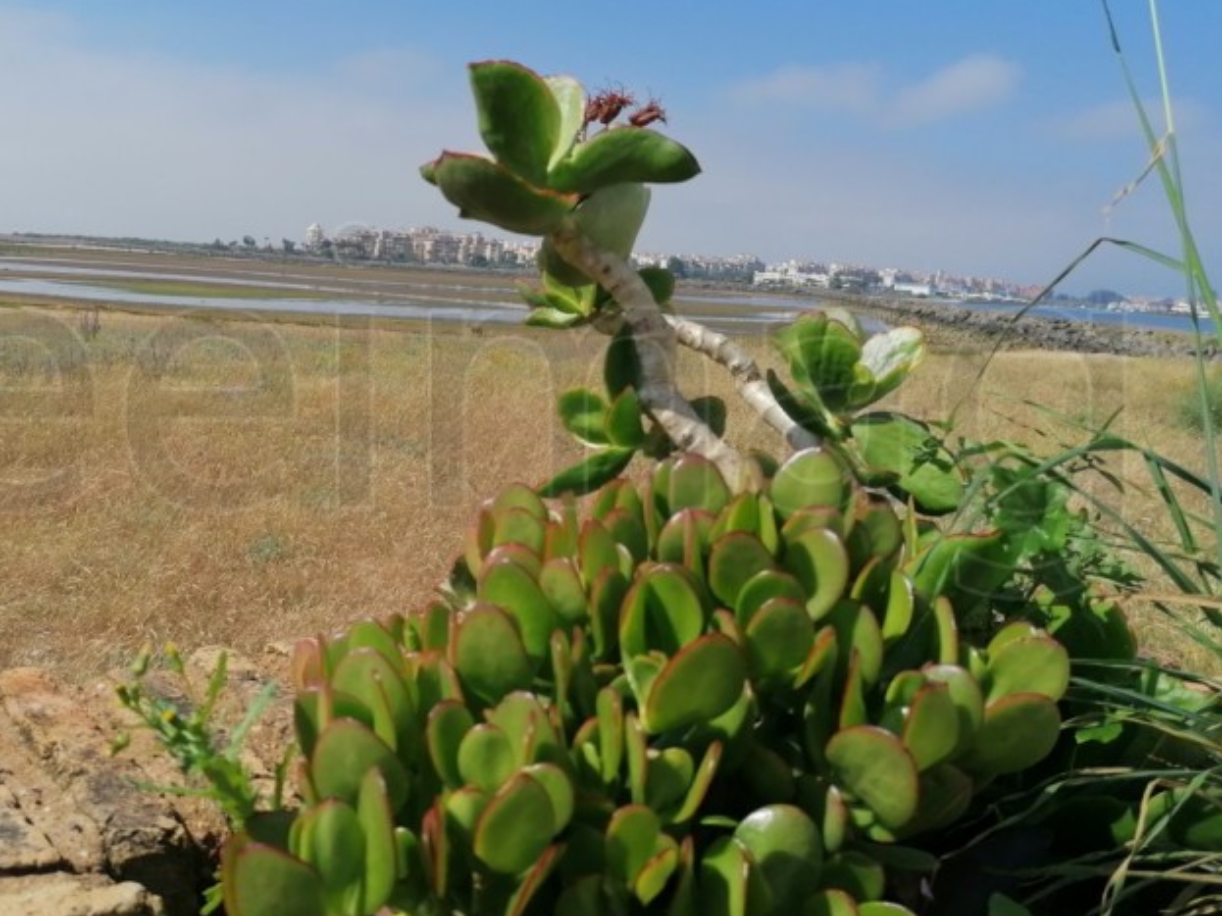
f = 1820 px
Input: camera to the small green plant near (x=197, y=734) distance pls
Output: Relative to the camera, the small green plant near (x=197, y=734) sits at a depth of 800 millimetres.
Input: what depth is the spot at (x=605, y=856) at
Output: The distance between the lens and the spot at (x=605, y=856) is 762 millimetres.
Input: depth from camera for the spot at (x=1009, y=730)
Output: From the look of it, the spot at (x=1009, y=730) is 797 millimetres from the camera.
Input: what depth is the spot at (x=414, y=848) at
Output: The camera sees the spot at (x=414, y=848) at a depth of 758 millimetres.
